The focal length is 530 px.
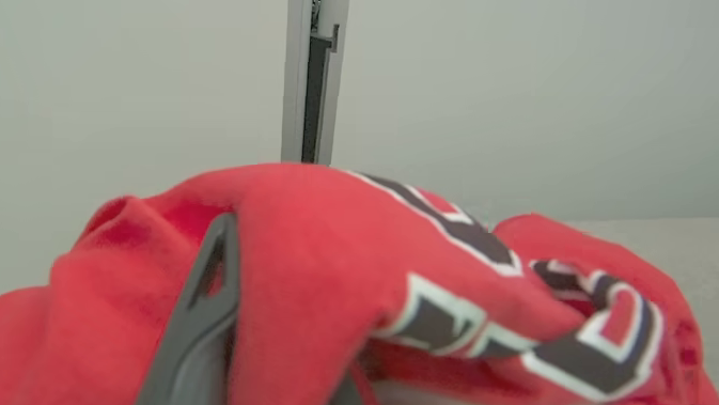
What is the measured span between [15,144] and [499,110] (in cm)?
67.2

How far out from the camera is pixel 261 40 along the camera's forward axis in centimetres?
65.4

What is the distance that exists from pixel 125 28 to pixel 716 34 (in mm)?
843

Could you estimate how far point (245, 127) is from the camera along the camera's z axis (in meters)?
0.697

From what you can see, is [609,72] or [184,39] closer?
[184,39]

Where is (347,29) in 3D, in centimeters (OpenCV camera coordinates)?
(-1.7, -22.3, 68.4)

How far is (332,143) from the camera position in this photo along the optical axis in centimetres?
75.3

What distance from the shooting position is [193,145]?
2.249ft

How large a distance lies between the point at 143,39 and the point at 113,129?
0.125m

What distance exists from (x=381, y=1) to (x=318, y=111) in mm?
161

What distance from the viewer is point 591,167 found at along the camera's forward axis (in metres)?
0.910

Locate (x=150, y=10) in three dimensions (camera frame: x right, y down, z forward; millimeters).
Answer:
(-249, -232, 592)

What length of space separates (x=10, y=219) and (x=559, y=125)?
811 mm

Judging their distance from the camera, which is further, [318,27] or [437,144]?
[437,144]

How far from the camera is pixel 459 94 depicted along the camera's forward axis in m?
0.777

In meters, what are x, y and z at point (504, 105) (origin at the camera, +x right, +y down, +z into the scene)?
(0.203, -0.140, 0.808)

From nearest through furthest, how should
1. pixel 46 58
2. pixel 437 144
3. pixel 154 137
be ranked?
pixel 46 58
pixel 154 137
pixel 437 144

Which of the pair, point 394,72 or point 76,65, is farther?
point 394,72

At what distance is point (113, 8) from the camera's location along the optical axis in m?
0.577

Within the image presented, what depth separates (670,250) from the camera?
0.509m

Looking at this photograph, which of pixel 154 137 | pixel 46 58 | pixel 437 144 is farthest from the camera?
pixel 437 144

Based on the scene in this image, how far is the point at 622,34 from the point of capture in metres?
0.812
